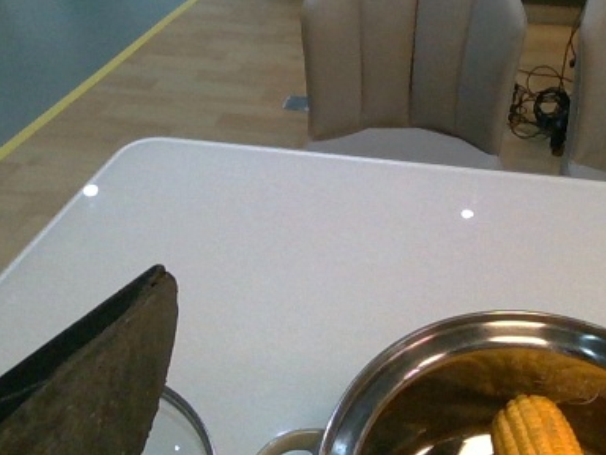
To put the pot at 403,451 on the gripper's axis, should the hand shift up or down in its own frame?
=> down
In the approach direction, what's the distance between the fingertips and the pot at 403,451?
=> approx. 16.1 cm
